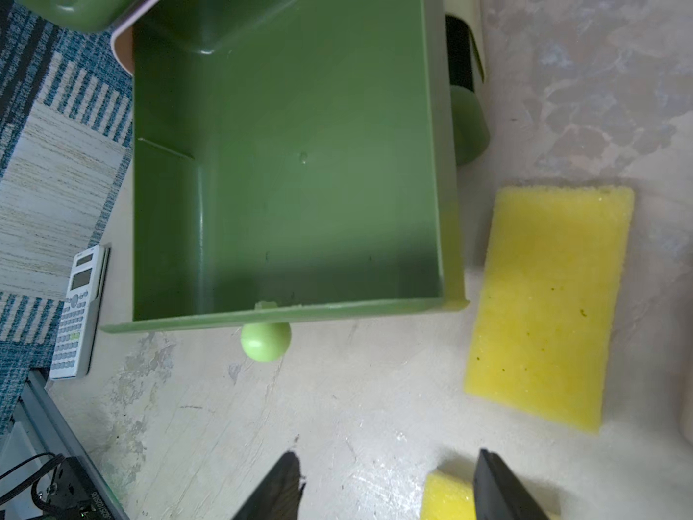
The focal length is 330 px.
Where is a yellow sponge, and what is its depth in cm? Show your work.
Position in the image: (537, 364)
Opposite edges: (531, 412), (565, 188)
Span in pixels = sqrt((565 - 531)^2 + (412 - 188)^2) = 227 px
Physical span: about 11.5 cm
Distance = focal length * physical span / span in pixels = 330 * 11.5 / 227 = 16.7 cm
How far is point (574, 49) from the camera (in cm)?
21.6
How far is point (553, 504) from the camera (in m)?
0.17
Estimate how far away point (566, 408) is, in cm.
16.4
